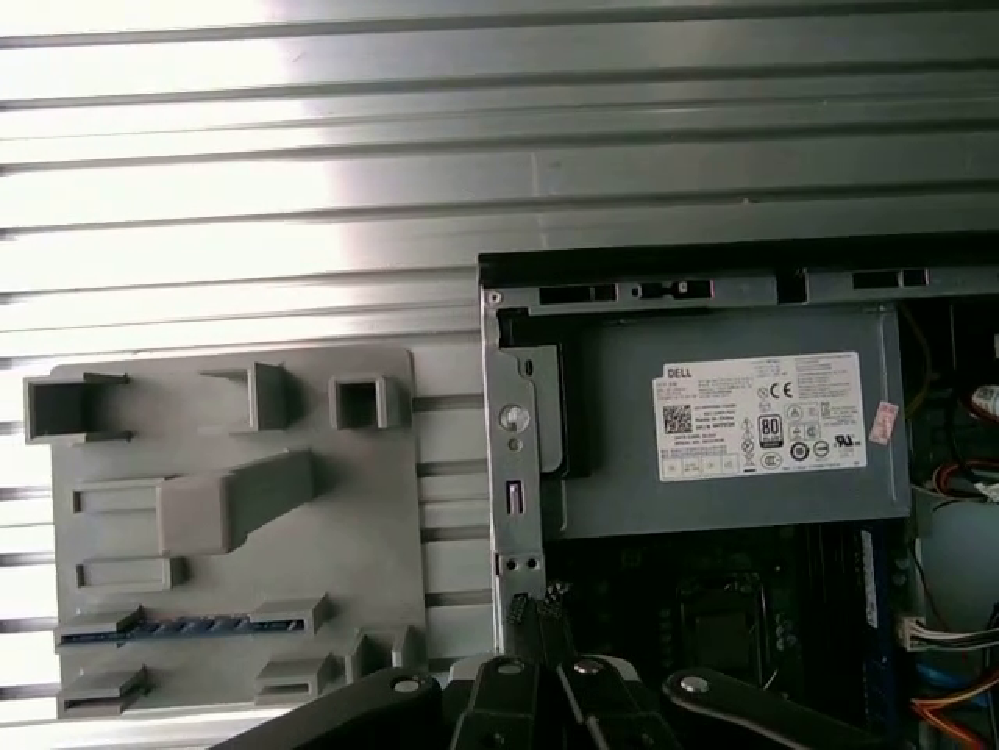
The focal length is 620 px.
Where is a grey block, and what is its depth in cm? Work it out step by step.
Pixel: (206, 511)
Opposite edges: (227, 470), (243, 542)
Apparent size = sqrt((243 - 227)**2 + (542 - 470)**2) = 74 px
True size ~ 3.0 cm
Depth = focal length * true size / apparent size = 620 * 3.0 / 74 = 25.1 cm
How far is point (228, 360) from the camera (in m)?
0.368
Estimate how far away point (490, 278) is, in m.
0.211
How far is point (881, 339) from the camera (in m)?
0.226
